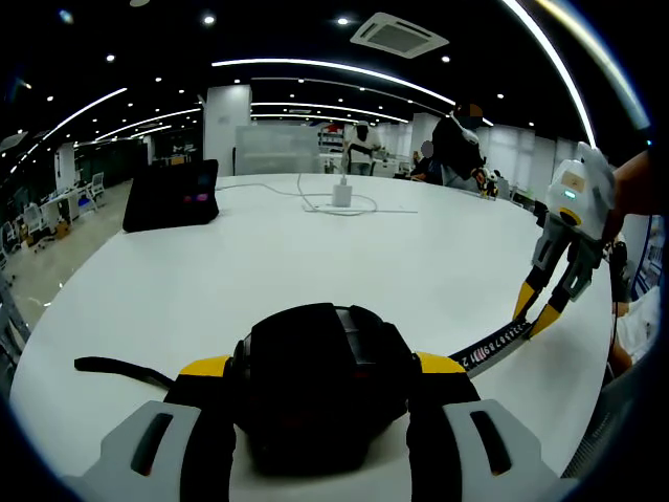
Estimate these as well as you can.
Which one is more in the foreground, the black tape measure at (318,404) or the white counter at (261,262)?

The black tape measure is in front.

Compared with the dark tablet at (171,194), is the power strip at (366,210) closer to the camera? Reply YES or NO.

NO

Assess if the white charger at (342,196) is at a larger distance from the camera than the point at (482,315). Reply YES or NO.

YES

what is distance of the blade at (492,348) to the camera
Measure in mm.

Close to 150 millimeters.

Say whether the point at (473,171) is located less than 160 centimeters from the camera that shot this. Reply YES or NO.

YES

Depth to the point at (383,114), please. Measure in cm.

Estimated at 531.0 centimeters.

